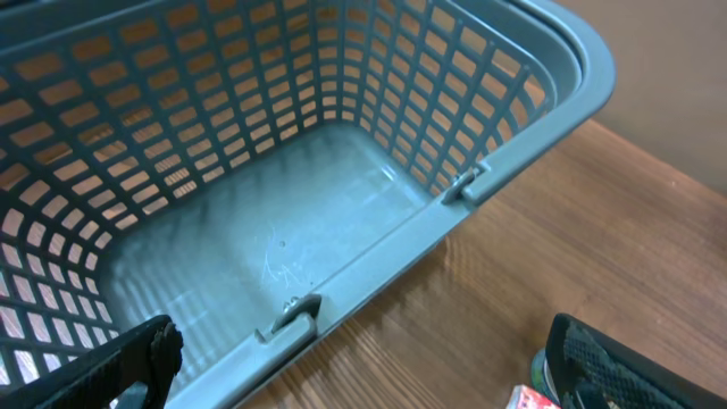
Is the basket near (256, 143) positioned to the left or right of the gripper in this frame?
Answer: Left
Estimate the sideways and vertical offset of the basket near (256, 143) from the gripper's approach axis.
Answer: 13.2cm left; 5.9cm down
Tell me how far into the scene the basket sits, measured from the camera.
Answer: 45.2cm
